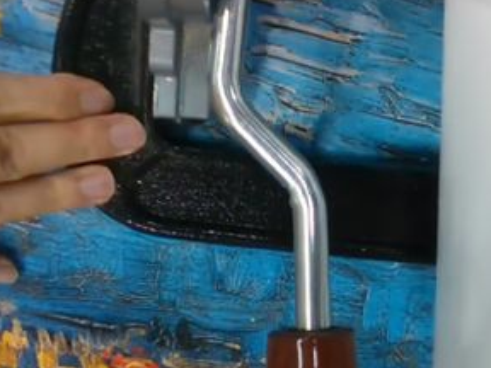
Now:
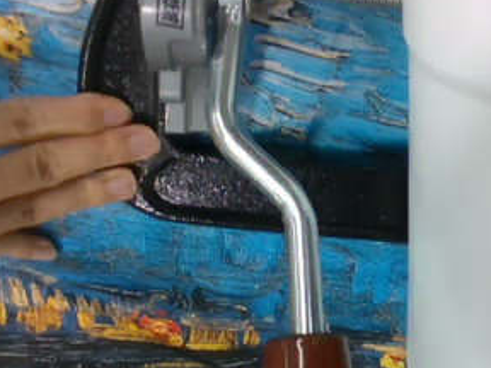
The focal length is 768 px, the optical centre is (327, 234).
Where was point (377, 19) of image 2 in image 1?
[395, 0]
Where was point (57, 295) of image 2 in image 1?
[14, 329]
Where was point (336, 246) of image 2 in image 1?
[346, 269]
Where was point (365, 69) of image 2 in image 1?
[381, 56]
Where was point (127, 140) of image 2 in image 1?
[107, 130]
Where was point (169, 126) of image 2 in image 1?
[158, 110]
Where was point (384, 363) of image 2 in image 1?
out of view
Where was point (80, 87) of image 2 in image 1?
[55, 69]
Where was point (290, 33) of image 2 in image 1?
[298, 12]
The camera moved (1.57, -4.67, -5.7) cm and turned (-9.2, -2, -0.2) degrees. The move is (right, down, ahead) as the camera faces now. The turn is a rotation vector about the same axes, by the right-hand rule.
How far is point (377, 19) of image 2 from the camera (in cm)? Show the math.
Match in image 1: (395, 0)
Lens distortion: small
Corrected for the turn = (395, 0) rotated by (9.2, 2, 0.2) degrees = (429, -144)
Parallax in y = -144 - 19 = -163 px
Pixels from centre = -144 - 234 = -378 px
Depth = (focal length * move down - pixels from centre * move ahead) / parallax = (768 * (-4.67) - (-378) * (-5.7)) / (-163) = (-3586.56 - 2154.6) / (-163) = -5741.16 / (-163) = 35.2 cm
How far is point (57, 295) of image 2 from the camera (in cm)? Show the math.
Match in image 1: (14, 329)
Lens distortion: small
Corrected for the turn = (14, 329) rotated by (9.2, 2, 0.2) degrees = (47, 204)
Parallax in y = 204 - 295 = -91 px
Pixels from centre = 204 - 234 = -30 px
Depth = (focal length * move down - pixels from centre * move ahead) / parallax = (768 * (-4.67) - (-30) * (-5.7)) / (-91) = (-3586.56 - 171) / (-91) = -3757.56 / (-91) = 41.3 cm
